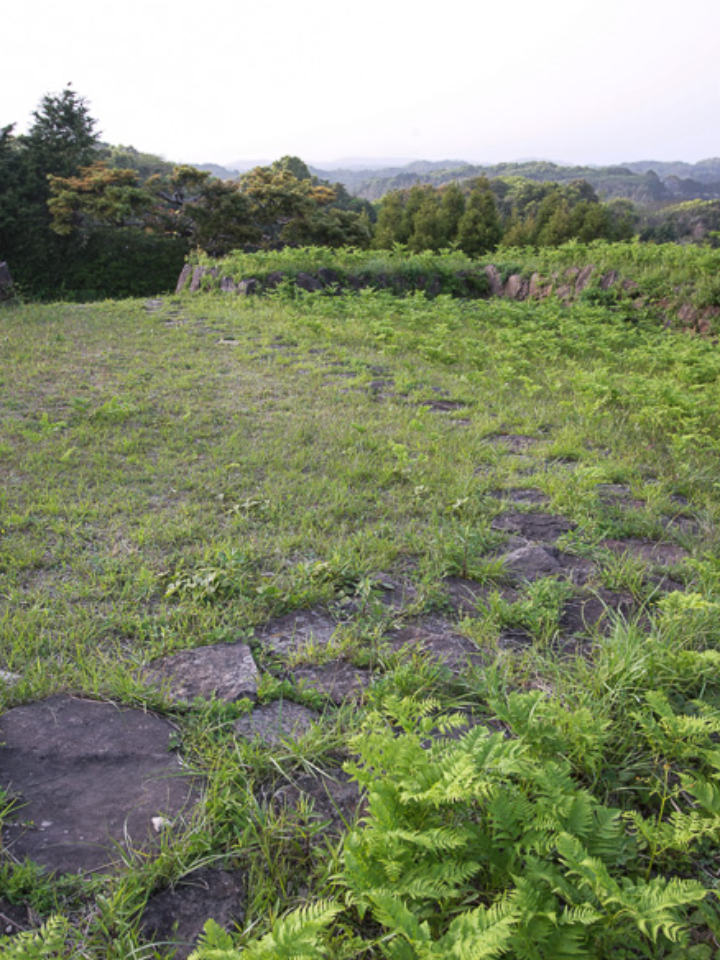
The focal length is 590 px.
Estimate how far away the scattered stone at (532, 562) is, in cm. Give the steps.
Edges: (502, 562), (559, 562)
Real size ≈ 25.9 cm
Size in pixels = 559 − 502 = 57 px
Depth = focal length × real size / size in pixels = 590 × 25.9 / 57 = 268.1 cm
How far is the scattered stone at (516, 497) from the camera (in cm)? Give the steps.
Edges: (493, 496), (547, 496)
Real size ≈ 31.1 cm
Size in pixels = 547 − 493 = 54 px
Depth = focal length × real size / size in pixels = 590 × 31.1 / 54 = 339.8 cm
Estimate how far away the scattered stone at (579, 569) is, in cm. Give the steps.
Edges: (559, 570), (596, 570)
Real size ≈ 16.5 cm
Size in pixels = 596 − 559 = 37 px
Depth = focal length × real size / size in pixels = 590 × 16.5 / 37 = 263.1 cm
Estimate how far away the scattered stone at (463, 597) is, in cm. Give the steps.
Edges: (445, 590), (488, 590)
Real size ≈ 17.8 cm
Size in pixels = 488 − 445 = 43 px
Depth = focal length × real size / size in pixels = 590 × 17.8 / 43 = 244.2 cm
